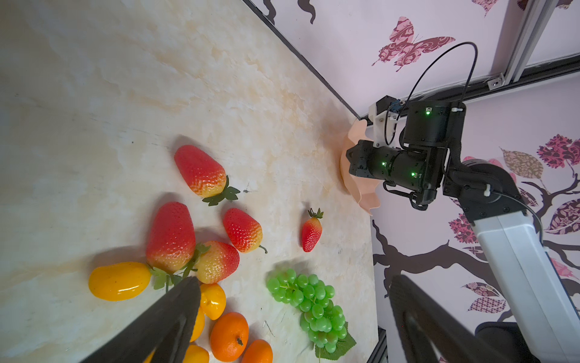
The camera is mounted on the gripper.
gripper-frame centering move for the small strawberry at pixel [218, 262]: 7.7 cm to the left, 8.5 cm down
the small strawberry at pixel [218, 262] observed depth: 21.2 cm
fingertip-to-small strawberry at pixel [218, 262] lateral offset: 7.7 cm to the left
